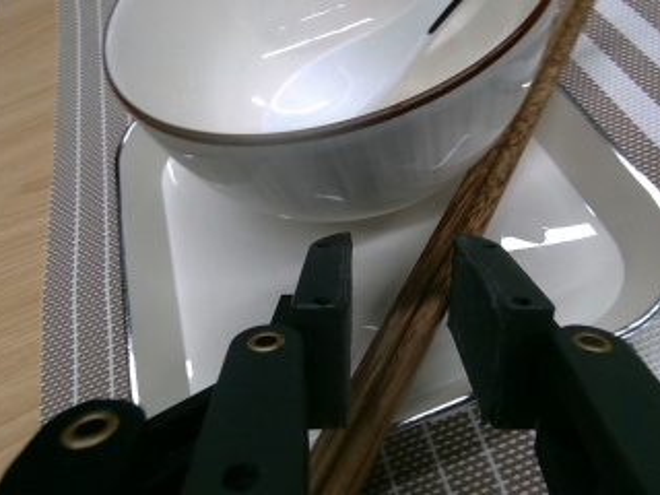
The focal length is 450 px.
### Distance, the surface at <15, 25> to the surface at <225, 27>?
8.6 inches.

### Find which of the surface at <646, 40> and the surface at <15, 25> lies farther from the camera.
The surface at <15, 25>.

### Any idea how far the surface at <564, 159> is from the surface at <456, 390>?
3.3 inches.

### What is the depth value of the surface at <225, 27>?
5.8 inches.

### Estimate the camera's range to the surface at <15, 93>.
9.8 inches.

### I want to know how far the surface at <213, 207> is from the camera.
6.8 inches.

### Please compute the straight-line distance between the surface at <213, 207> and the surface at <15, 93>.
6.3 inches.

### please estimate depth for the surface at <564, 159>
5.6 inches.

